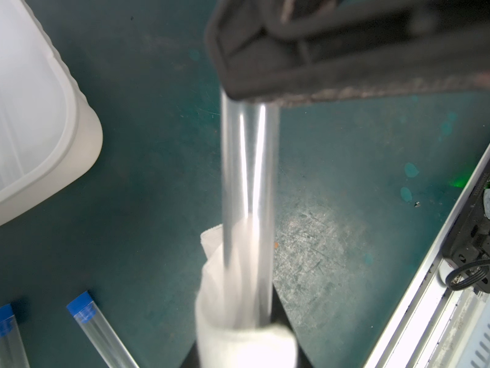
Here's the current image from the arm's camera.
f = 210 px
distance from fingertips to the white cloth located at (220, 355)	3.4 centimetres
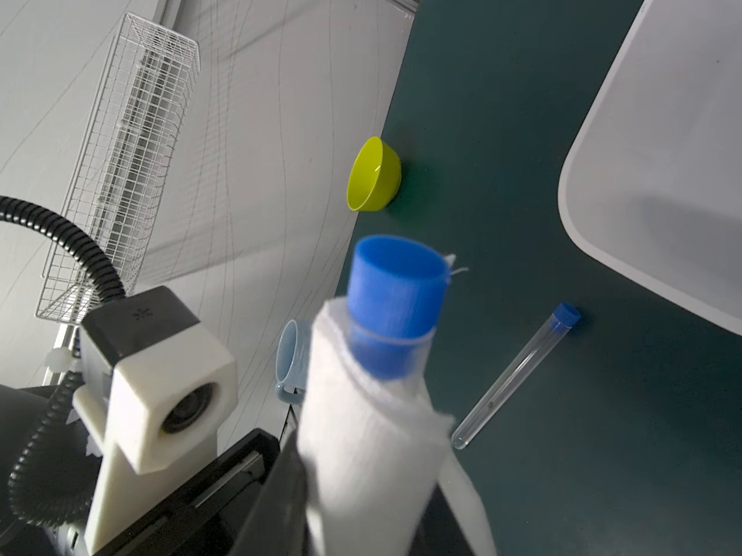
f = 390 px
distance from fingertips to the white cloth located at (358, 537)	2.7 centimetres
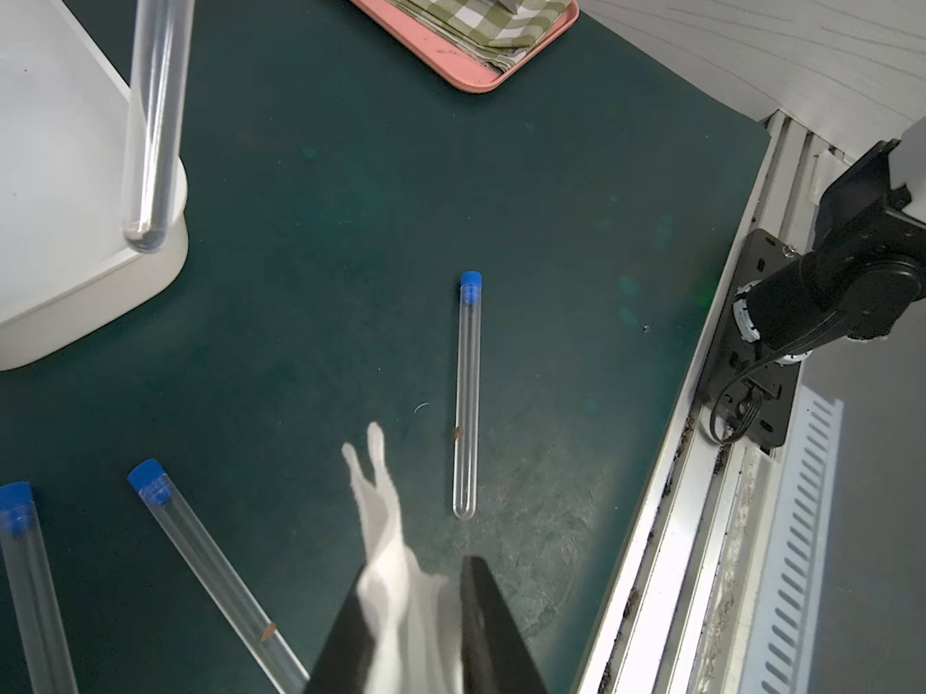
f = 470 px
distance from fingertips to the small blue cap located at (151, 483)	20.8 centimetres
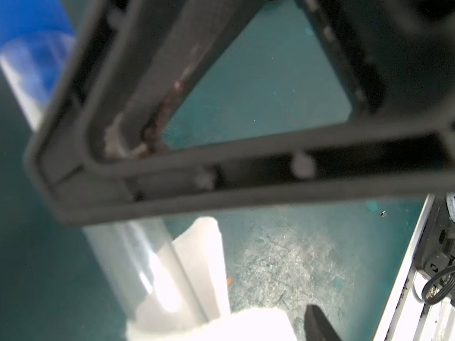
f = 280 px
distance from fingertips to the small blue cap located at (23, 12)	9.9 centimetres
